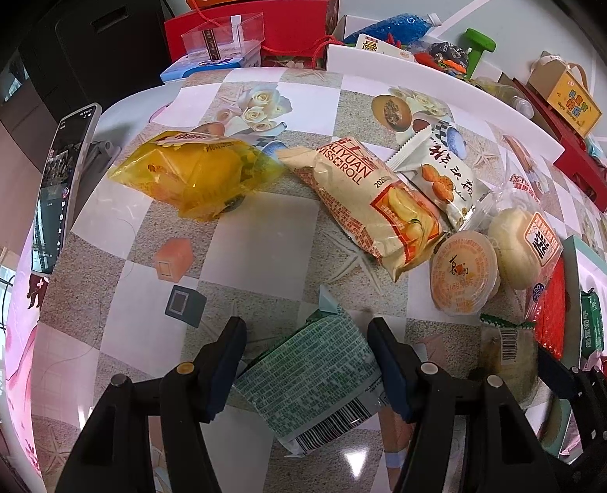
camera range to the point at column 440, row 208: 154 millimetres
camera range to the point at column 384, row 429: 99 millimetres
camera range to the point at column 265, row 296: 130 millimetres
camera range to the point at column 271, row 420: 83 millimetres
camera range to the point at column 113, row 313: 119 millimetres
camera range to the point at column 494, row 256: 100 millimetres
